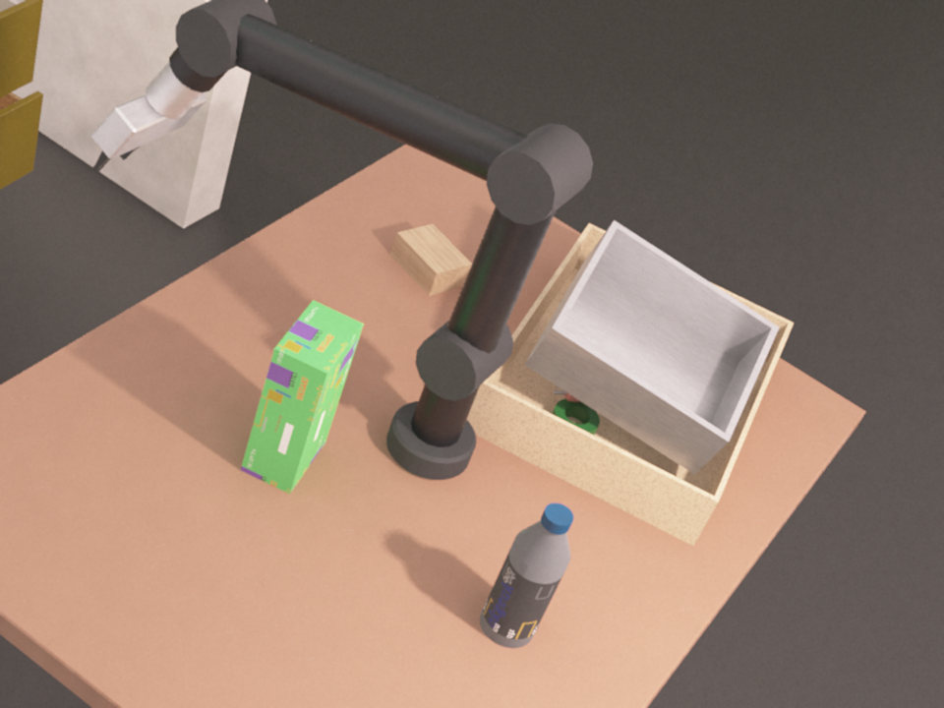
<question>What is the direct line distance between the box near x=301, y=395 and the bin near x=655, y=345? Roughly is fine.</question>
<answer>51 centimeters</answer>
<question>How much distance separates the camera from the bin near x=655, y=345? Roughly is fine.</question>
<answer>194 centimeters</answer>
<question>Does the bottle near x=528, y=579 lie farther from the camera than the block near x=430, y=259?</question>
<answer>nope</answer>
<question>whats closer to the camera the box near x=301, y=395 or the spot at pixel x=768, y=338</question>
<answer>the box near x=301, y=395</answer>
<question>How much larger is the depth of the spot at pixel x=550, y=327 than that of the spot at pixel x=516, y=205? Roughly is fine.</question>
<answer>28 centimeters</answer>
